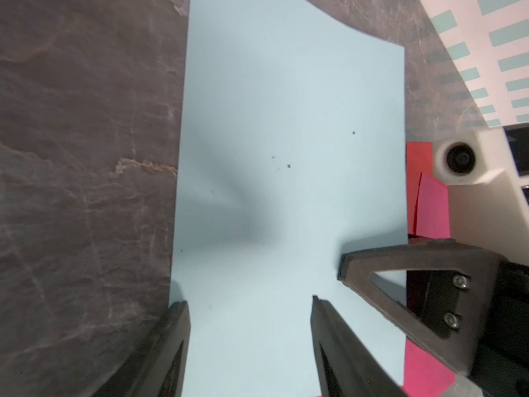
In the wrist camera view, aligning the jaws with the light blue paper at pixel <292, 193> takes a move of 2.6 centimeters right and 2.9 centimeters up.
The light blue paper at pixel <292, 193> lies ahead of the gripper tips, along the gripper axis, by 4.9 centimeters.
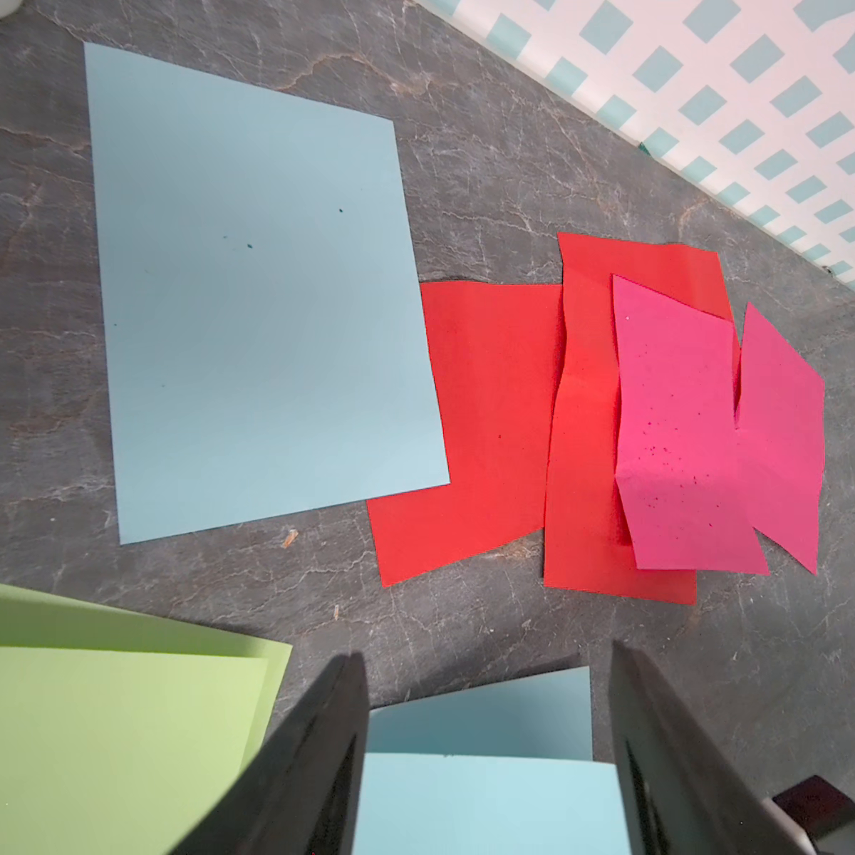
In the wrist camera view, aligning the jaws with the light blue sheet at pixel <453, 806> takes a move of 1.3 centimeters left and 17.0 centimeters down.
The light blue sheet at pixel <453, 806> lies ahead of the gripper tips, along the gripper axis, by 6.2 centimeters.
